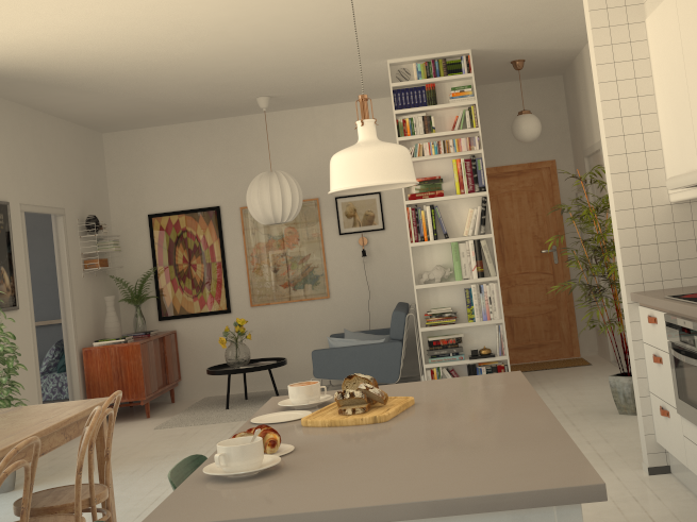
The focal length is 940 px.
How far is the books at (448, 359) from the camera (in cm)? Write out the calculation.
Edges: (428, 359), (464, 358)
Real size ≈ 30.2 cm
Size in the image = √((464 - 428)² + (359 - 358)²) = 36 px
Distance from the camera = focal length · real size / size in the image = 940 · 30.2 / 36 = 788.6 cm
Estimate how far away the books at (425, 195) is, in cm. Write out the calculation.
Edges: (406, 197), (444, 193)
Real size ≈ 32.1 cm
Size in the image = √((444 - 406)² + (197 - 193)²) = 38 px
Distance from the camera = focal length · real size / size in the image = 940 · 32.1 / 38 = 794.1 cm
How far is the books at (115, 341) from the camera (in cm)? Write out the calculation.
Edges: (92, 344), (133, 338)
Real size ≈ 38.3 cm
Size in the image = √((133 - 92)² + (344 - 338)²) = 41 px
Distance from the camera = focal length · real size / size in the image = 940 · 38.3 / 41 = 878.1 cm
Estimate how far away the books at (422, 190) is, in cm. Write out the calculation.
Edges: (406, 191), (442, 188)
Real size ≈ 31.1 cm
Size in the image = √((442 - 406)² + (191 - 188)²) = 36 px
Distance from the camera = focal length · real size / size in the image = 940 · 31.1 / 36 = 812.1 cm
